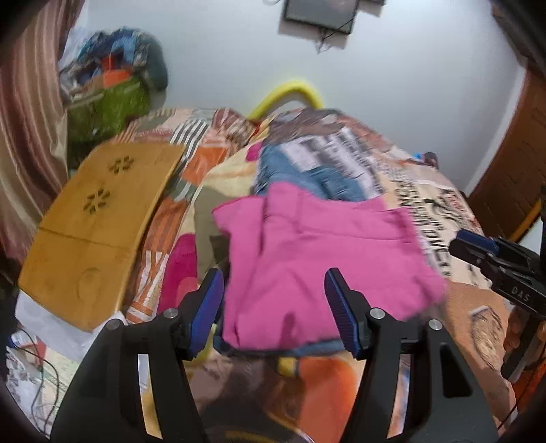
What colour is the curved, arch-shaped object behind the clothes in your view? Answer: Yellow
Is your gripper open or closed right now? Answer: My gripper is open, with its two black fingers spread apart.
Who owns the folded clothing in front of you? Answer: I can't tell from the photo who owns it.
Compute the depth of the spot at pixel x=366, y=158 in camera coordinates. Answer: 48.3 cm
Which is the far one, the pink pants at x=317, y=258 or the bedspread at x=426, y=218? Answer: The bedspread
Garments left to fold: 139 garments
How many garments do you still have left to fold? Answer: 139 garments
